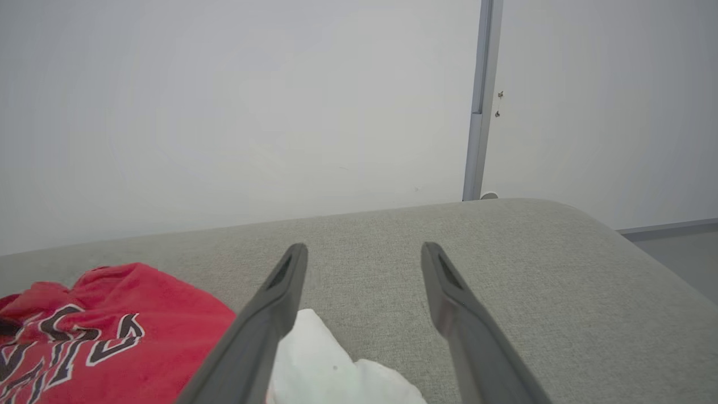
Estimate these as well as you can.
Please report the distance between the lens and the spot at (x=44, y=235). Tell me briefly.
I'd say 0.582 m.

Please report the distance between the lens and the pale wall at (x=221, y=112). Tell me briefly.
I'd say 0.498 m.

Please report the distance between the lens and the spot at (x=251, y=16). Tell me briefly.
I'd say 0.435 m.

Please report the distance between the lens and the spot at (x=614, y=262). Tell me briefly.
I'd say 0.292 m.

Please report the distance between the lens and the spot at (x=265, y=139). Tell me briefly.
I'd say 0.528 m.

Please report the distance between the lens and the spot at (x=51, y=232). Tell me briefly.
I'd say 0.579 m.

